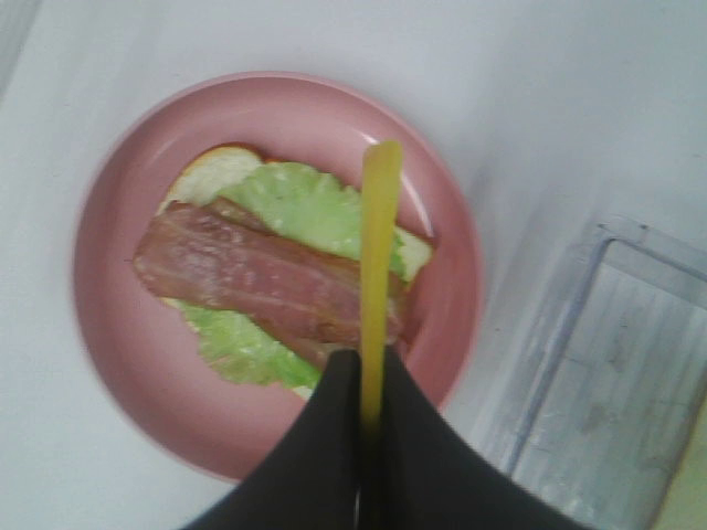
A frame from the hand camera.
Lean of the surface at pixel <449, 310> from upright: 33°
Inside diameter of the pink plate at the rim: 19.2 cm
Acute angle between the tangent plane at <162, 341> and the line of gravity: 75°
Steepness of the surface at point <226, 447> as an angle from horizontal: 53°
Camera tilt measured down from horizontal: 86°
